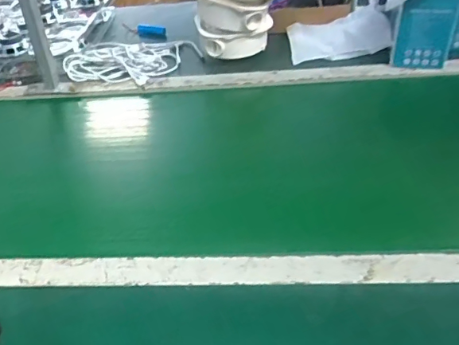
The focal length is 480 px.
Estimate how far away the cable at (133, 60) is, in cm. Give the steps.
Edge pixels: (62, 64), (204, 59)
Real size ≈ 28.2 cm
Size in pixels = √((204 - 62)² + (64 - 59)²) = 142 px
Depth = focal length × real size / size in pixels = 480 × 28.2 / 142 = 95.3 cm
